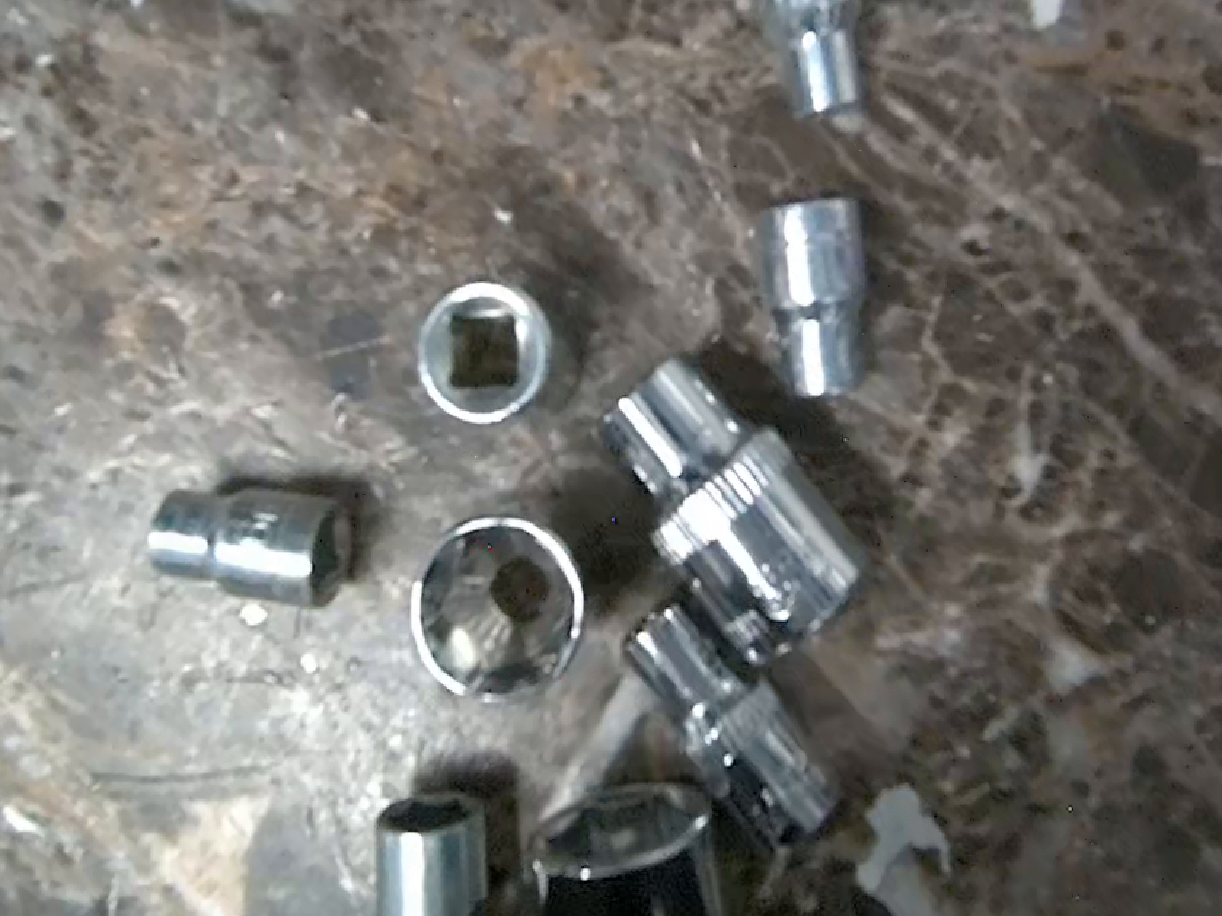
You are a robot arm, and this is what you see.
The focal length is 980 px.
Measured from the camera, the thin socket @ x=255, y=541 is 10.3 cm away.
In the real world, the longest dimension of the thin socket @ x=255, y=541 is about 2.1 cm.
